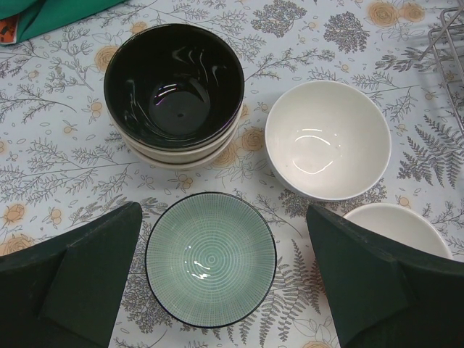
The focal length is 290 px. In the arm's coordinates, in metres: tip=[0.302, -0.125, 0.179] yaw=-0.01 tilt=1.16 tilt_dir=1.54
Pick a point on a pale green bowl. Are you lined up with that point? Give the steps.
Pale green bowl: at (210, 257)
Where the gripper would land if lowered vertically: (218, 234)
Offset right in the image ≈ -0.007 m
Offset up in the image ≈ -0.024 m
Image right, in the arm's axes = (cos(yaw), sin(yaw)) = (cos(-0.01), sin(-0.01)) = (1.000, -0.010)
Image up, in the arm's axes = (-sin(yaw), cos(yaw)) = (0.010, 1.000)
Move = offset right × image right + offset up × image up = -0.007 × (1.000, -0.010) + (-0.024) × (0.010, 1.000) = (-0.007, -0.024) m
New position = tip + move = (0.302, -0.125) + (-0.007, -0.024) = (0.295, -0.149) m
Length of the move = √((-0.007)² + (-0.024)²) = 0.025 m
Lined up (within 0.02 m)? 0.025 ≥ 0.02, so no
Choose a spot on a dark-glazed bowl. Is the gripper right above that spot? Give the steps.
Dark-glazed bowl: at (175, 85)
Where the gripper would land if lowered vertically: (218, 234)
Offset right in the image ≈ -0.043 m
Offset up in the image ≈ 0.133 m
Image right, in the arm's axes = (cos(yaw), sin(yaw)) = (cos(-0.01), sin(-0.01)) = (1.000, -0.010)
Image up, in the arm's axes = (-sin(yaw), cos(yaw)) = (0.010, 1.000)
Move = offset right × image right + offset up × image up = -0.043 × (1.000, -0.010) + 0.133 × (0.010, 1.000) = (-0.042, 0.133) m
New position = tip + move = (0.302, -0.125) + (-0.042, 0.133) = (0.260, 0.008) m
Length of the move = √((-0.042)² + 0.133²) = 0.139 m
Lined up (within 0.02 m)? 0.139 ≥ 0.02, so no
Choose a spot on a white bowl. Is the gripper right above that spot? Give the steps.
White bowl: at (329, 141)
Where the gripper would land if lowered vertically: (218, 234)
Offset right in the image ≈ 0.119 m
Offset up in the image ≈ 0.096 m
Image right, in the arm's axes = (cos(yaw), sin(yaw)) = (cos(-0.01), sin(-0.01)) = (1.000, -0.010)
Image up, in the arm's axes = (-sin(yaw), cos(yaw)) = (0.010, 1.000)
Move = offset right × image right + offset up × image up = 0.119 × (1.000, -0.010) + 0.096 × (0.010, 1.000) = (0.120, 0.095) m
New position = tip + move = (0.302, -0.125) + (0.120, 0.095) = (0.422, -0.030) m
Length of the move = √(0.120² + 0.095²) = 0.153 m
Lined up (within 0.02 m)? 0.153 ≥ 0.02, so no
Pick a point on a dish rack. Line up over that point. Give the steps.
Dish rack: at (445, 35)
Where the gripper would land if lowered vertically: (218, 234)
Offset right in the image ≈ 0.291 m
Offset up in the image ≈ 0.252 m
Image right, in the arm's axes = (cos(yaw), sin(yaw)) = (cos(-0.01), sin(-0.01)) = (1.000, -0.010)
Image up, in the arm's axes = (-sin(yaw), cos(yaw)) = (0.010, 1.000)
Move = offset right × image right + offset up × image up = 0.291 × (1.000, -0.010) + 0.252 × (0.010, 1.000) = (0.294, 0.249) m
New position = tip + move = (0.302, -0.125) + (0.294, 0.249) = (0.596, 0.124) m
Length of the move = √(0.294² + 0.249²) = 0.385 m
Lined up already (within 0.02 m)? 0.385 ≥ 0.02, so no
